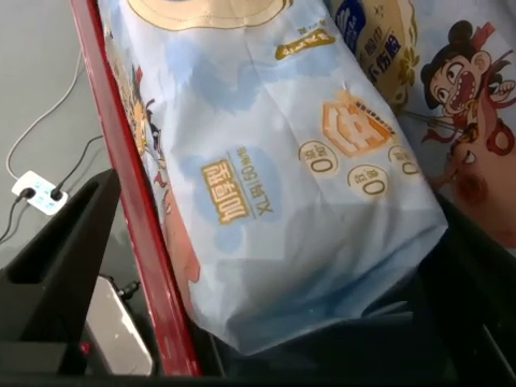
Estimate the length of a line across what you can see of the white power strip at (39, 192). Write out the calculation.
Actual size ≈ 9.1 cm
Opposite edges: (32, 204), (47, 181)
Size in the image = √((47 − 32)² + (204 − 181)²) = 27 px
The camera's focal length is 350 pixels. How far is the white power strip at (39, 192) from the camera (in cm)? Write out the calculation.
Depth = focal length × actual size / size in the image = 350 × 9.1 / 27 = 118.0 cm
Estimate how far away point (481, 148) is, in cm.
13.1
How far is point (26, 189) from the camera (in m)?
1.18
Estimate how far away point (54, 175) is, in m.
1.18
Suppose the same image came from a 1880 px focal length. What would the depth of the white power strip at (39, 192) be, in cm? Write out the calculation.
Depth = focal length × actual size / size in the image = 1880 × 9.1 / 27 = 633.6 cm
